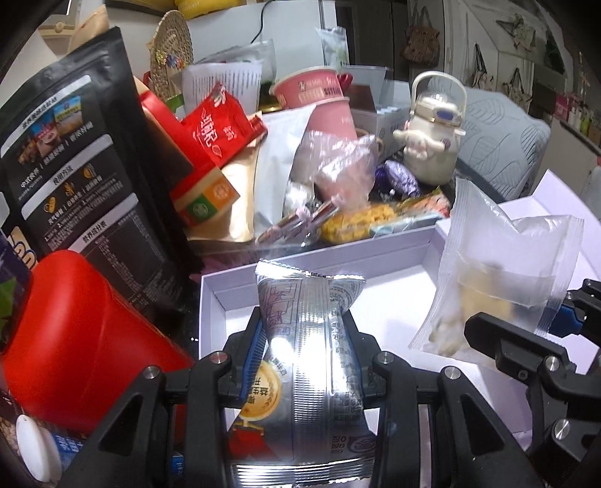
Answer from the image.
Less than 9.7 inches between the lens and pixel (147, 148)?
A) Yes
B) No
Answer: A
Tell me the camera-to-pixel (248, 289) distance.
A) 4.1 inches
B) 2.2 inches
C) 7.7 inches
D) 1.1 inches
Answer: C
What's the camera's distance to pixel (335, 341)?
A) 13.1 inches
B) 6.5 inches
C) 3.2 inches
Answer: C
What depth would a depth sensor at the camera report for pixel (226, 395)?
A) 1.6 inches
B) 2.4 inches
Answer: B
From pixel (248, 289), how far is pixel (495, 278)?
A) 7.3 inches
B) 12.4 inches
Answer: A
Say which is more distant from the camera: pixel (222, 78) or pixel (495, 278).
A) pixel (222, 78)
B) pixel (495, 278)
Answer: A
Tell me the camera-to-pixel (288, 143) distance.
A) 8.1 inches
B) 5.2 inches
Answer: A
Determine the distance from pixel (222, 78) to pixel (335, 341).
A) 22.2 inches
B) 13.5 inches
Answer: B
